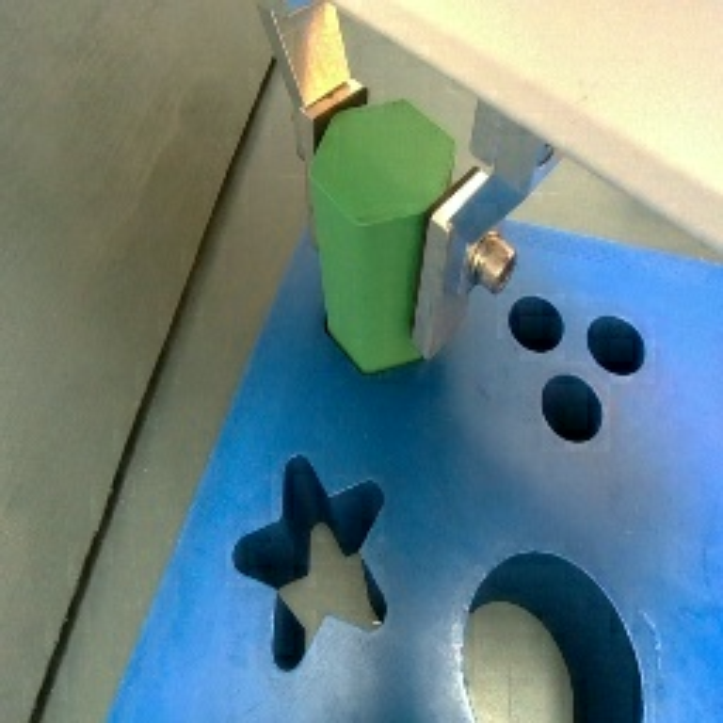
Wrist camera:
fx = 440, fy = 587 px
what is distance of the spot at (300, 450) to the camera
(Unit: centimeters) That's 13.8 centimeters.
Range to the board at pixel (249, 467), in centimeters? The depth is 13.7 centimeters.
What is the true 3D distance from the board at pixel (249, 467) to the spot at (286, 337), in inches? Roughly 1.5 inches.
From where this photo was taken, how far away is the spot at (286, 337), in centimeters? The spot at (286, 337) sits about 15.8 centimeters away.
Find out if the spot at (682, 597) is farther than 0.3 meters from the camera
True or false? false
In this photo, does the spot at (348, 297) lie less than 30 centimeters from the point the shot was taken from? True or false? true
